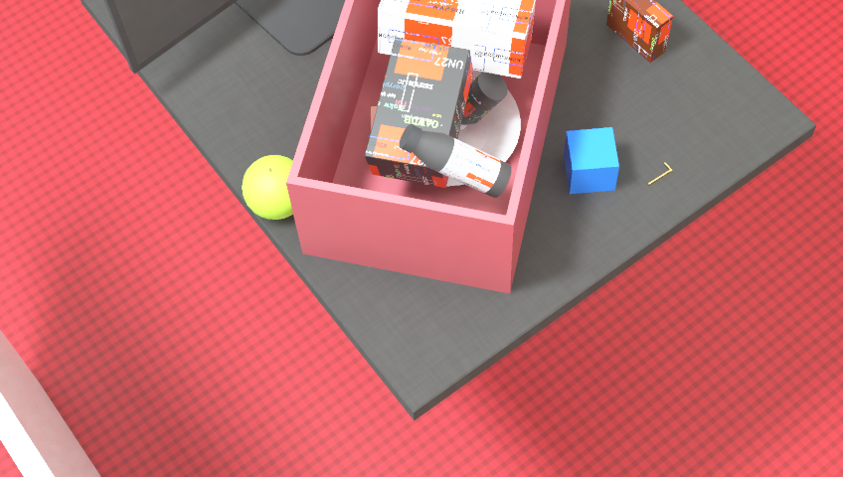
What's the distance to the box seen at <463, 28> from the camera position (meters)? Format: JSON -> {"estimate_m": 1.62}
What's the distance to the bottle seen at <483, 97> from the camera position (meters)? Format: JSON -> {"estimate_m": 1.66}
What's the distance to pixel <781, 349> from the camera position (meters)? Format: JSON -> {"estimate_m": 2.57}
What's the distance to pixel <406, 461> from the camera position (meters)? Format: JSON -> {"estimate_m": 2.49}
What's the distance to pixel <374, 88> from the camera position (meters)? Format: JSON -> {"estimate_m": 1.78}
